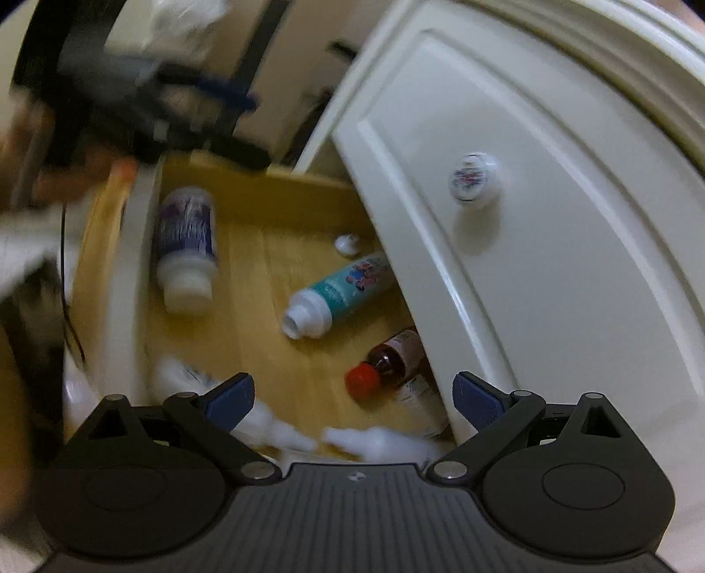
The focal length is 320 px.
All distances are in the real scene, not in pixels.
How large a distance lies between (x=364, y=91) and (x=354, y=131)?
0.131 ft

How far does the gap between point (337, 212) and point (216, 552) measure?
374 millimetres

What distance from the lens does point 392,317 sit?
0.37 m

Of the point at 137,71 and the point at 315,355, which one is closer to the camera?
the point at 137,71

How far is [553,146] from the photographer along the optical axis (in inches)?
4.79

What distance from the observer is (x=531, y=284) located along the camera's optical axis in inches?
5.35

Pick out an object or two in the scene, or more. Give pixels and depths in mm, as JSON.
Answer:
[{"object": "small white cap", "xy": [347, 243], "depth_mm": 398}, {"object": "blue-labelled white bottle", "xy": [187, 247], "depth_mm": 240}, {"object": "teal bottle", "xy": [339, 291], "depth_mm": 315}, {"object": "red cap", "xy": [362, 382], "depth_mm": 291}]

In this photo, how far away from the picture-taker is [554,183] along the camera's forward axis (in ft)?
0.41

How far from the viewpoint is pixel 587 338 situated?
112 millimetres

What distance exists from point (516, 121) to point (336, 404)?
26.9 cm

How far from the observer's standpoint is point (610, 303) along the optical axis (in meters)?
0.10

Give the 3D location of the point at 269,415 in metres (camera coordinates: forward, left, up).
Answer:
(0.250, 0.069, -0.095)

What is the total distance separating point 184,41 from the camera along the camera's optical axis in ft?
1.15

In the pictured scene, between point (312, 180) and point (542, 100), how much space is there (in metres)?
0.26

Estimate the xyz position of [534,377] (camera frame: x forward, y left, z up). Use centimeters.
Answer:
(13.2, -8.4, -3.7)

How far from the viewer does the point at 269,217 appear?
0.35 m

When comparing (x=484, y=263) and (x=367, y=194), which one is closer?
(x=484, y=263)

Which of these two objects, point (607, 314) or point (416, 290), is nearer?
point (607, 314)
